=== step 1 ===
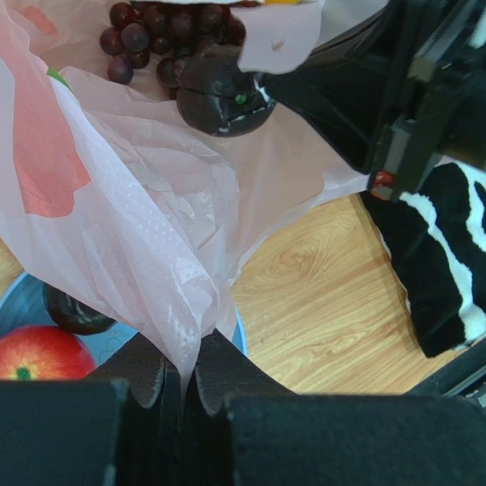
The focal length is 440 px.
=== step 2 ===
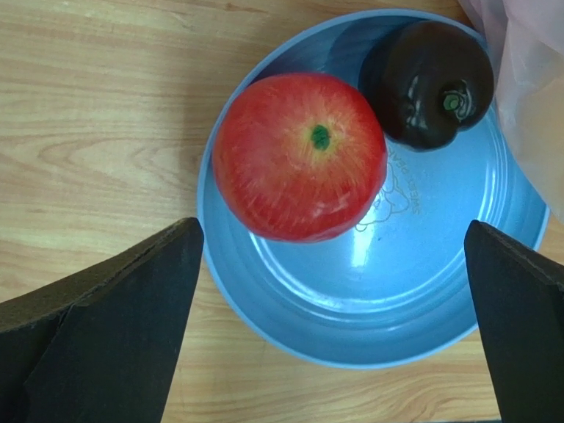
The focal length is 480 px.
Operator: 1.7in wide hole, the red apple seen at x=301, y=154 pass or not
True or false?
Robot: false
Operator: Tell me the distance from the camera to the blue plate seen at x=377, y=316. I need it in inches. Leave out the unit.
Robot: 11.6
